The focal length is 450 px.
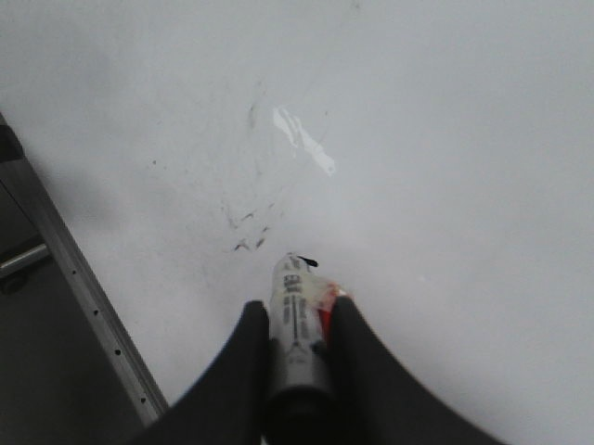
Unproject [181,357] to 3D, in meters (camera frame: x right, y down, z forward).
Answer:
(-0.064, 0.077, 0.244)

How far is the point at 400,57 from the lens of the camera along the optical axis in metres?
0.195

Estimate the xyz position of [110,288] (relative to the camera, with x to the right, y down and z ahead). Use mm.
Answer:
(-116, 46, 279)

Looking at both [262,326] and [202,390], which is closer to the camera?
[202,390]

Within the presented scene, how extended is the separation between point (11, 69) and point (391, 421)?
0.410 metres

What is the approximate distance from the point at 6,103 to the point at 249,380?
0.381 meters

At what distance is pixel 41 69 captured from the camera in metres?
0.340

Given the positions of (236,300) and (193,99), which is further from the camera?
(193,99)

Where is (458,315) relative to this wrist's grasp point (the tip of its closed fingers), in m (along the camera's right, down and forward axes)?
(0.060, 0.008, 0.058)

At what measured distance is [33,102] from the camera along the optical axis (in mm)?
342

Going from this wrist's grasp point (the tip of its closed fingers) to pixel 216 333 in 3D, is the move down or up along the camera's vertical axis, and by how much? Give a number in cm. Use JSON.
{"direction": "down", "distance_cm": 3.0}

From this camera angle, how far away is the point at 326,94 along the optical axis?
212mm

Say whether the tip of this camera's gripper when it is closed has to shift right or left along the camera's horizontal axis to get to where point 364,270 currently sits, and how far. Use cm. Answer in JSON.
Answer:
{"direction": "right", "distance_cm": 2.7}

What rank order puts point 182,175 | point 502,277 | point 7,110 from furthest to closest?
point 7,110
point 182,175
point 502,277

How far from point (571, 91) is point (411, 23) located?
69mm

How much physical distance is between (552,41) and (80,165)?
27.8 centimetres

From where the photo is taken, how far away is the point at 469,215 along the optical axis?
0.175 metres

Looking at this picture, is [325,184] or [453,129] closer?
[453,129]

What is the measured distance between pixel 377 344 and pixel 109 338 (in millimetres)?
226

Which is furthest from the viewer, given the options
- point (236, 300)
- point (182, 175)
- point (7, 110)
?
point (7, 110)

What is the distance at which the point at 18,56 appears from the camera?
0.360m

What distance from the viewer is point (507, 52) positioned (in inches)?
6.81

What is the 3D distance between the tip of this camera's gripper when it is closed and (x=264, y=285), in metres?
0.105

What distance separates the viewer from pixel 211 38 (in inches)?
9.94

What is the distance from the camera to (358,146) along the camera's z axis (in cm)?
20.2

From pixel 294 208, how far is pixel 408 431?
0.518 ft

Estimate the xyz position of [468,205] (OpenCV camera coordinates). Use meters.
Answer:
(0.065, -0.003, 0.176)
